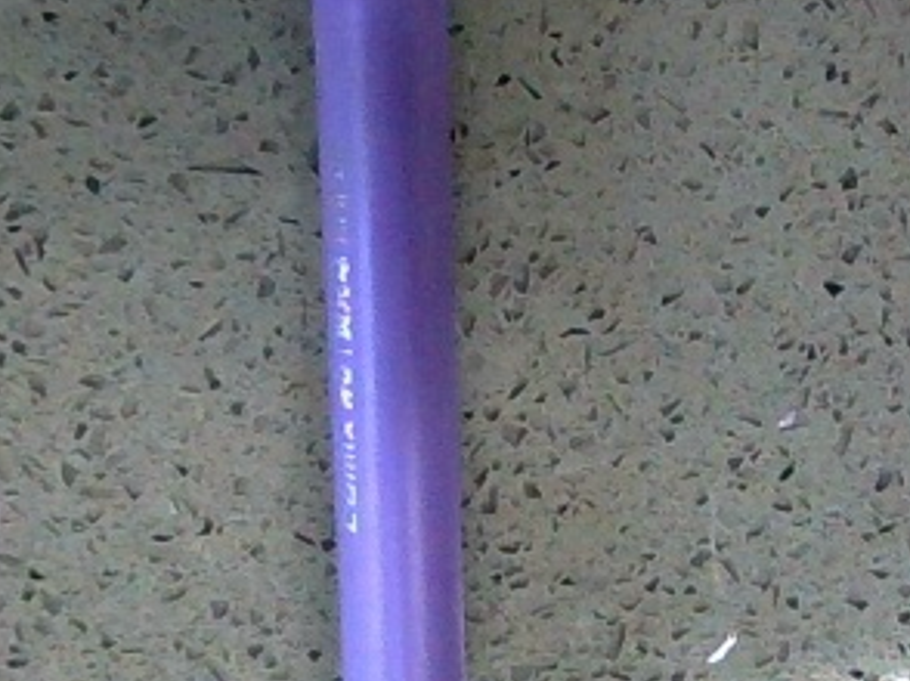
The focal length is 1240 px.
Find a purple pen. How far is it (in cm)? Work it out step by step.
Position in the image: (394, 363)
Endpoints: (331, 419), (458, 415)
Size in the image = √((458 - 331)² + (419 - 415)²) = 127 px
Real size ≈ 1.5 cm
Distance = focal length × real size / size in the image = 1240 × 1.5 / 127 = 14.6 cm
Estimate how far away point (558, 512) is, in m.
0.16
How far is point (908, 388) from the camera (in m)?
0.17
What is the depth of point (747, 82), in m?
0.16
